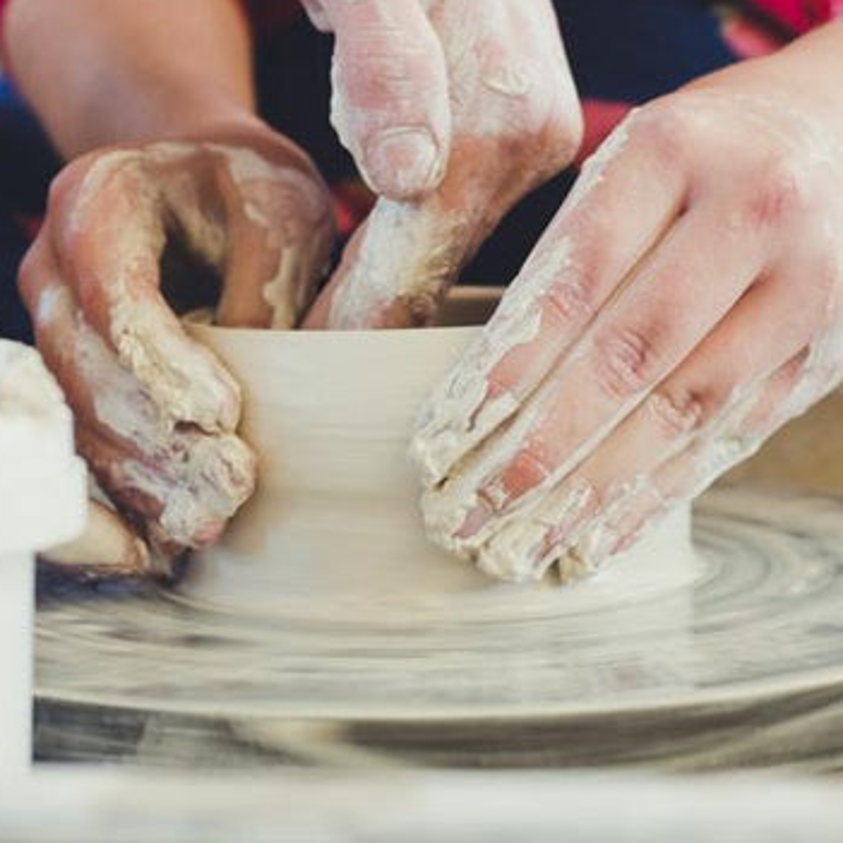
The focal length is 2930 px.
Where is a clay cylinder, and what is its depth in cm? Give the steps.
Pixel: (356, 481)
Edge pixels: (193, 332), (582, 601)
Span in pixels = sqrt((582 - 193)^2 + (601 - 332)^2) = 473 px
Physical span: about 10.0 cm
Distance = focal length * physical span / span in pixels = 2930 * 10.0 / 473 = 61.9 cm
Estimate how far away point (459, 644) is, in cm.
59.2
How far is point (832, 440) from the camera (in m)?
0.852
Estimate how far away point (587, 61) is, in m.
0.865
